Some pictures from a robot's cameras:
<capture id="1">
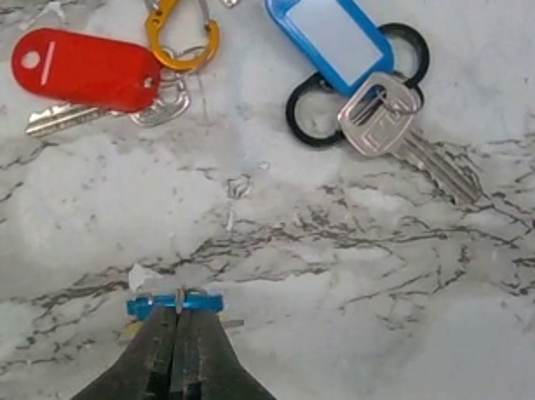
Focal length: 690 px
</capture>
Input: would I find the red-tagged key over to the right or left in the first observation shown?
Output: left
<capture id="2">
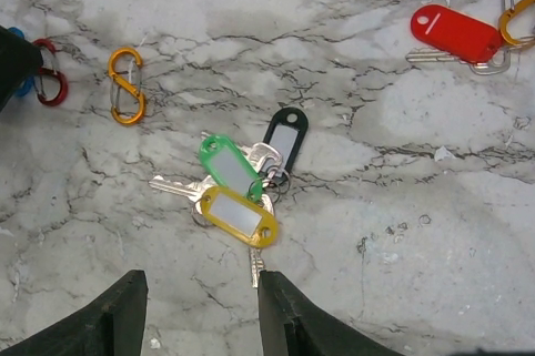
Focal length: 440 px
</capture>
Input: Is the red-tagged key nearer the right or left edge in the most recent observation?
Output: right
